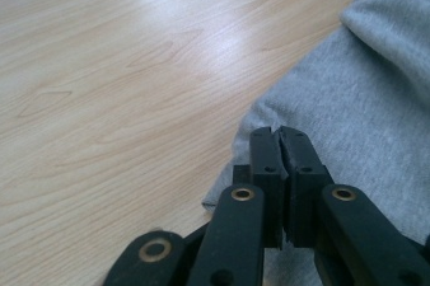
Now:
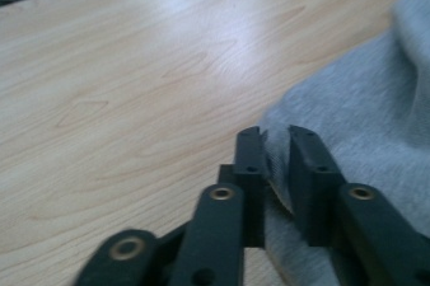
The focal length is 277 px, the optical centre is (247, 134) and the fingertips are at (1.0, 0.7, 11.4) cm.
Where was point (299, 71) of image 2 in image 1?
[263, 58]
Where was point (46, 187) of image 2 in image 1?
[5, 175]
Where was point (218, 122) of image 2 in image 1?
[179, 108]
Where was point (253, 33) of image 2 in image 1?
[220, 22]
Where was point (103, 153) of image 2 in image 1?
[64, 140]
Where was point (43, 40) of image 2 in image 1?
[8, 32]
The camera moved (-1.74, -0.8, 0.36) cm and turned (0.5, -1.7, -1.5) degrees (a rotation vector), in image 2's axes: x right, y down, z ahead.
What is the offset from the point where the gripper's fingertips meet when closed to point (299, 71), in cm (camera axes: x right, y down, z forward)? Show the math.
Same point in image 1: (263, 58)
Lens distortion: small
Without the rotation = (263, 58) rotated by (-0.5, 1.7, 1.5) degrees = (273, 61)
Disparity in x = 273 − 299 = -26 px
Pixels from centre = 273 − 247 = 26 px
Depth = (focal length × move right − pixels from centre × move ahead) / disparity = (277 × (-1.74) − 26 × 0.36) / (-26) = (-481.98 − 9.36) / (-26) = -491.34 / (-26) = 18.9 cm
Right of the camera = (x − centre x) × depth / focal length = (299 − 247) × 18.9 / 277 = 3.5 cm
Down from the camera = (y − centre y) × depth / focal length = (71 − 134) × 18.9 / 277 = -4.3 cm
From the fingertips = (right, down, depth) − fingertips = (3.5, -4.3, 18.9) − (1.0, 0.7, 11.4) = (2.5, -5.0, 7.5) cm
Between the fingers? no
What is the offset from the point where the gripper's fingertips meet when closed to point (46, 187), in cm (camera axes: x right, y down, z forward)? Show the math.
Same point in image 1: (5, 175)
Lens distortion: small
Without the rotation = (5, 175) rotated by (-0.5, 1.7, 1.5) degrees = (18, 170)
Disparity in x = 18 − 46 = -28 px
Pixels from centre = 18 − 247 = -229 px
Depth = (focal length × move right − pixels from centre × move ahead) / disparity = (277 × (-1.74) − (-229) × 0.36) / (-28) = (-481.98 − (-82.44)) / (-28) = -399.54 / (-28) = 14.3 cm
Right of the camera = (x − centre x) × depth / focal length = (46 − 247) × 14.3 / 277 = -10.4 cm
Down from the camera = (y − centre y) × depth / focal length = (187 − 134) × 14.3 / 277 = 2.7 cm
From the fingertips = (right, down, depth) − fingertips = (-10.4, 2.7, 14.3) − (1.0, 0.7, 11.4) = (-11.4, 2.0, 2.9) cm
Between the fingers? no
